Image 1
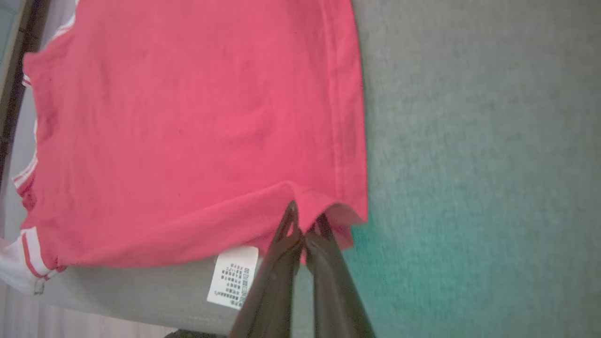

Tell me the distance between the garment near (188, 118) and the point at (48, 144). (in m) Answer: 0.228
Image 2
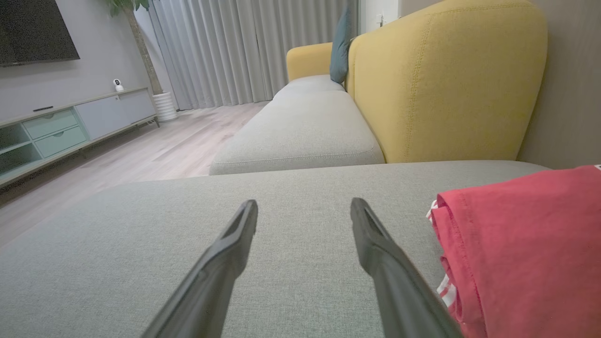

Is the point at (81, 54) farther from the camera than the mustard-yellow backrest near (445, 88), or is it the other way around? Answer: point at (81, 54)
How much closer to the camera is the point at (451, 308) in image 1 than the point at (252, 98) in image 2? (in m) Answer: 3.654
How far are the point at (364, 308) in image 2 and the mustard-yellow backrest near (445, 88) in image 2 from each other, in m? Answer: 0.506
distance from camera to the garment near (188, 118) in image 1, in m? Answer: 0.163
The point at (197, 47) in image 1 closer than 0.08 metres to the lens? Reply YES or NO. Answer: NO
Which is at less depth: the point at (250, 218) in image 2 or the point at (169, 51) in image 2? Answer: point at (250, 218) in image 2
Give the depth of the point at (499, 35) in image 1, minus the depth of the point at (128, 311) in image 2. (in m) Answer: -0.157
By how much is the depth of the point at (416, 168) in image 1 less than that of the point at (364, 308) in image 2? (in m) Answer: 0.113
